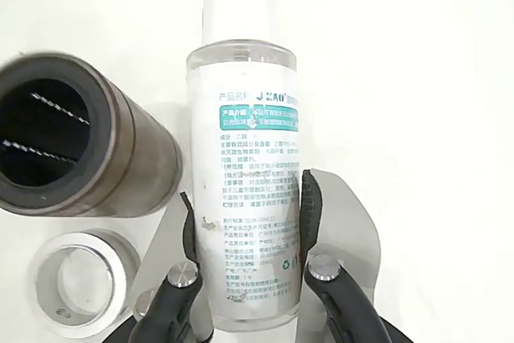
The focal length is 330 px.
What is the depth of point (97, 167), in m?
0.098
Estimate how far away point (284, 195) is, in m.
0.102
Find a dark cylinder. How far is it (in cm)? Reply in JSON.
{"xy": [55, 139], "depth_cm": 12.7}
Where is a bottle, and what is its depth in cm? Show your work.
Pixel: (242, 80)
Opposite edges: (191, 132), (298, 127)
Apparent size = sqrt((298 - 191)**2 + (132 - 127)**2) = 107 px
True size ~ 3.3 cm
Depth = focal length * true size / apparent size = 330 * 3.3 / 107 = 10.2 cm
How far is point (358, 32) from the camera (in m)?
0.173
